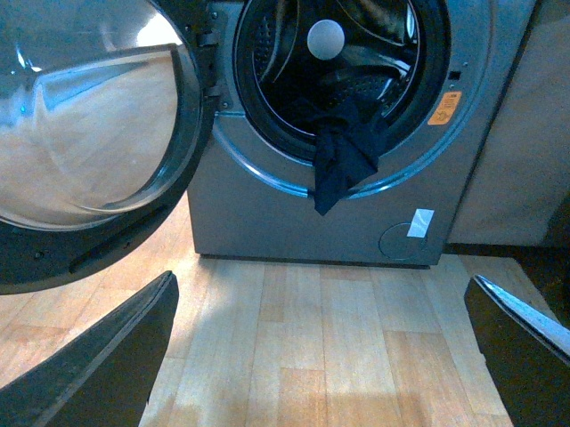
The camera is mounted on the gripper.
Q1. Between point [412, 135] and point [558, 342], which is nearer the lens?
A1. point [558, 342]

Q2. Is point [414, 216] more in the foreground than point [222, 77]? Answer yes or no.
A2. no

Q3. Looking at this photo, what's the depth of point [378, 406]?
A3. approx. 65.4 cm

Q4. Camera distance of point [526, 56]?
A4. approx. 66.6 cm

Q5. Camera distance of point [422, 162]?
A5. approx. 77.7 cm

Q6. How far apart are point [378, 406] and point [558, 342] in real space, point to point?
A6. approx. 67.4 cm

